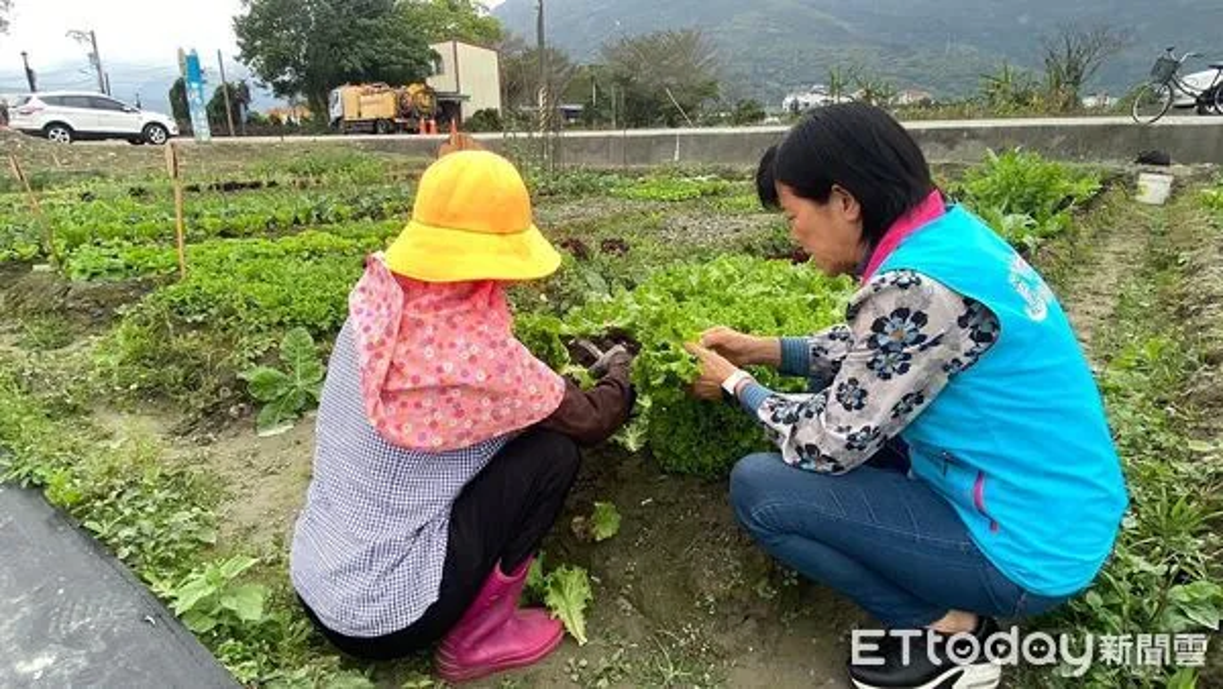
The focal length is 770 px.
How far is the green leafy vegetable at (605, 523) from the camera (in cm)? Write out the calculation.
Edges: (603, 501), (603, 540)
Physical size ≈ 13.7 cm
Size in the image = 540 - 501 = 39 px
Distance = focal length * physical size / size in the image = 770 * 13.7 / 39 = 270.5 cm
